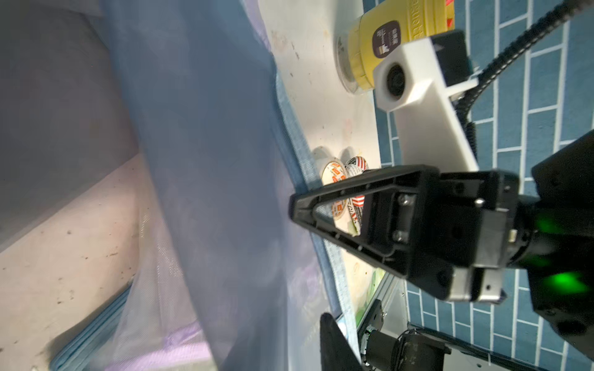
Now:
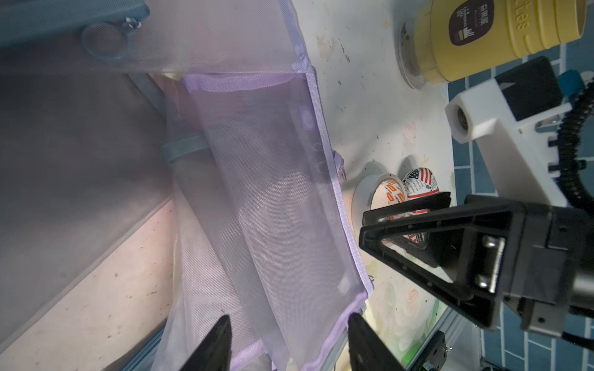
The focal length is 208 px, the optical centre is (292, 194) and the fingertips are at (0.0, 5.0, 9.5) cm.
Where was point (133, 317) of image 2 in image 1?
[90, 281]
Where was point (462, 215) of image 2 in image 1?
[386, 177]
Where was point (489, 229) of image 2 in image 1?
[405, 188]
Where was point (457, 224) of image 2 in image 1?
[382, 186]
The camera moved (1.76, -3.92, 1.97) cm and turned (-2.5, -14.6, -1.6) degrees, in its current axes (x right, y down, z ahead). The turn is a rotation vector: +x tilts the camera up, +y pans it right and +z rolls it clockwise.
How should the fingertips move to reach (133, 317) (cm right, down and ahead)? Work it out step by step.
In image 1: (90, 281)
Lens distortion: small
With the camera's turn undone = (90, 281) rotated by (2.5, 14.6, 1.6) degrees = (174, 252)
Parallax in y = 252 - 317 = -65 px
Pixels from centre = 252 - 194 = 58 px
Depth = (focal length * move down - pixels from centre * move ahead) / parallax = (208 * (-3.92) - 58 * 1.97) / (-65) = (-815.36 - 114.26) / (-65) = -929.62 / (-65) = 14.3 cm
Right of the camera ~ -10.9 cm
Down from the camera ~ 7.9 cm
From the fingertips = (right, down, depth) - fingertips = (-10.9, 7.9, 14.3) - (0.0, 5.0, 9.5) = (-10.9, 2.9, 4.8) cm
Would closing now pinch that exact spot? no
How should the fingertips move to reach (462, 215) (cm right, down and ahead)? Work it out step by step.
In image 1: (386, 177)
Lens distortion: small, but non-square pixels can throw off triangulation
Depth by eye ~ 13.6 cm
Right of the camera = (x - centre x) * depth / focal length = (462 - 292) * 13.6 / 208 = 11.1 cm
Down from the camera = (y - centre y) * depth / focal length = (215 - 194) * 13.6 / 208 = 1.4 cm
From the fingertips = (right, down, depth) - fingertips = (11.1, 1.4, 13.6) - (0.0, 5.0, 9.5) = (11.1, -3.6, 4.1) cm
Would closing now pinch that exact spot? no
